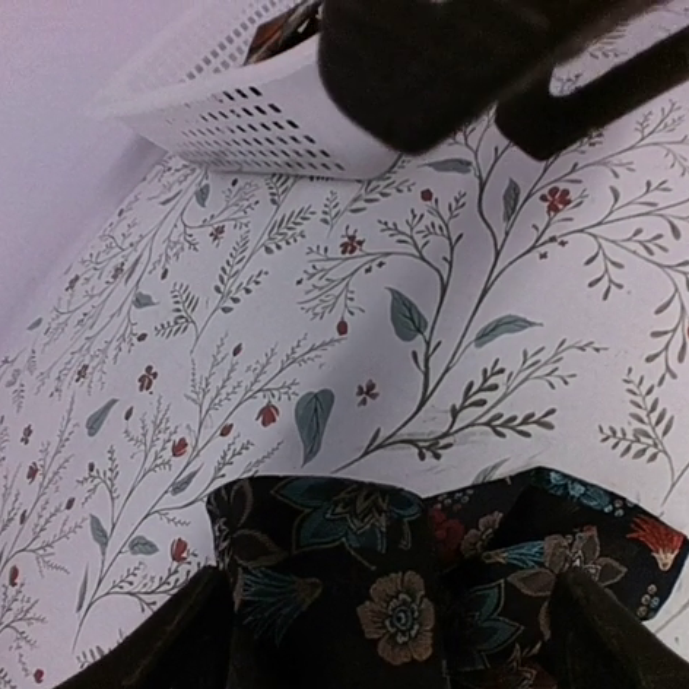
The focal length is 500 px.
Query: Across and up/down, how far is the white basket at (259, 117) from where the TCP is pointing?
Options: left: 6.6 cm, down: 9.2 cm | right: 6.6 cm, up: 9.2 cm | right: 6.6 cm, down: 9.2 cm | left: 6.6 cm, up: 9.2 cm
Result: left: 6.6 cm, up: 9.2 cm
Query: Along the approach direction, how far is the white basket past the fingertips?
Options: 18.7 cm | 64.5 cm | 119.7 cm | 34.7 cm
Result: 18.7 cm
